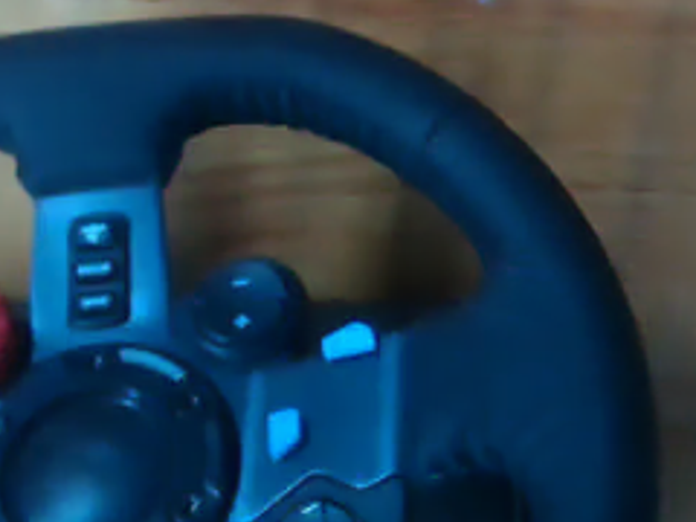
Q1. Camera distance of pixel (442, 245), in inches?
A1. 18.8 in

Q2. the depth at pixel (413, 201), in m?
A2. 0.476 m

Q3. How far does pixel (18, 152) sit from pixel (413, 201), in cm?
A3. 14.9 cm

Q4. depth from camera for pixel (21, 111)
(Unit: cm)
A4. 37.6 cm

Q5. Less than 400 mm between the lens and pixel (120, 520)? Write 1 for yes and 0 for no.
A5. 1

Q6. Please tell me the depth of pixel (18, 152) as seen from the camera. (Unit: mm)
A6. 378 mm

